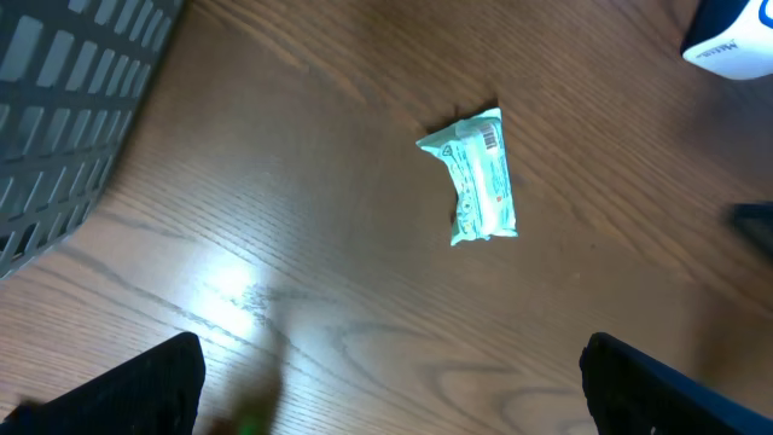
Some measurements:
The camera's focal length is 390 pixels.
What is the remaining forward travel for the fingers to reach the grey slotted basket at x=81, y=46? Roughly is fine. Reply in plain English.
About 5 in.
I need to line up with the grey slotted basket at x=81, y=46. How far sideways? Roughly is fine. Reply in plain English.
That's 6 in to the left.
